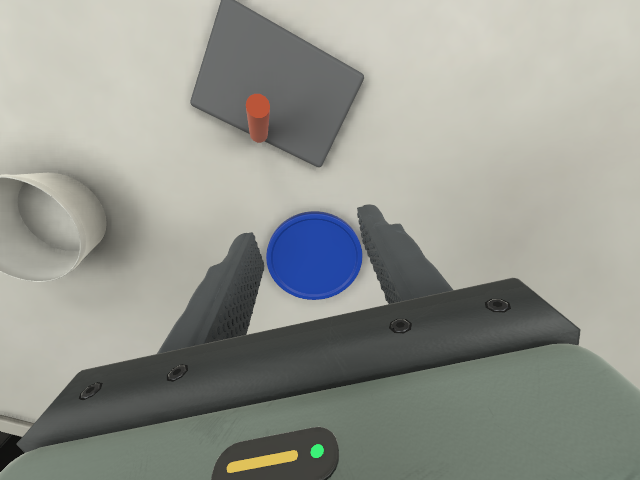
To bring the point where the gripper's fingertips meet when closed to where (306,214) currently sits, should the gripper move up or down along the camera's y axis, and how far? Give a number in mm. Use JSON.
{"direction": "up", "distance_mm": 25}

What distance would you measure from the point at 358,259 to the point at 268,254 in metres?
0.097

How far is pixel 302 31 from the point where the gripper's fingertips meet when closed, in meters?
0.192

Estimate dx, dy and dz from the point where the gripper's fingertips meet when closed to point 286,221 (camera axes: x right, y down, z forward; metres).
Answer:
(-0.028, -0.018, 0.137)

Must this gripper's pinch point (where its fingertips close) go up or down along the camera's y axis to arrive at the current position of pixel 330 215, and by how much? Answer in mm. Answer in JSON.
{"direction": "up", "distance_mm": 24}

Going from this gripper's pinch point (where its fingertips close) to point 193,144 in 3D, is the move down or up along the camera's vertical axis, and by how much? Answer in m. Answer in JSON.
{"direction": "up", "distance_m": 0.089}

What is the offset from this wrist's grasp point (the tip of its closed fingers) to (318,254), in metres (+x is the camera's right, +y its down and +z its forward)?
(0.005, 0.017, 0.153)

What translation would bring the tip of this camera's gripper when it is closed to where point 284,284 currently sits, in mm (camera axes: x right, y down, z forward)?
(-33, 51, 166)

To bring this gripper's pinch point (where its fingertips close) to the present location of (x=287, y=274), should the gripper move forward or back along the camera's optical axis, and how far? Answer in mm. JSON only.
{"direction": "forward", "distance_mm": 161}

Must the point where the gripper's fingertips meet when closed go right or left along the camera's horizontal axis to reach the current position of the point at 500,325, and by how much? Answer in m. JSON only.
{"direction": "right", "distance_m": 0.041}

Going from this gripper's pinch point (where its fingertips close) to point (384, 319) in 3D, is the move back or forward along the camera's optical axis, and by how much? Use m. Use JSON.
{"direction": "back", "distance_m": 0.115}

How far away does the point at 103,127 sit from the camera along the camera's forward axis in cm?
28.8

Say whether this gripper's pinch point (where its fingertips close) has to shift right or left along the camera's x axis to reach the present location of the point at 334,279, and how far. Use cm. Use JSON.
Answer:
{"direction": "right", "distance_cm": 2.3}

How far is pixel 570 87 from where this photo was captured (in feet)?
0.949

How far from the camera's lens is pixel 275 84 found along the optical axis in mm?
270

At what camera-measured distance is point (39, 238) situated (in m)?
0.326

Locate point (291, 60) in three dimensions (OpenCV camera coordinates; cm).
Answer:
(-2.4, -15.1, 26.4)

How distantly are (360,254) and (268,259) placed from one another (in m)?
0.099

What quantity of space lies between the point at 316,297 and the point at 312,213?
0.100 m

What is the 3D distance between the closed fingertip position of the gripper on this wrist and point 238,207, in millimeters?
161
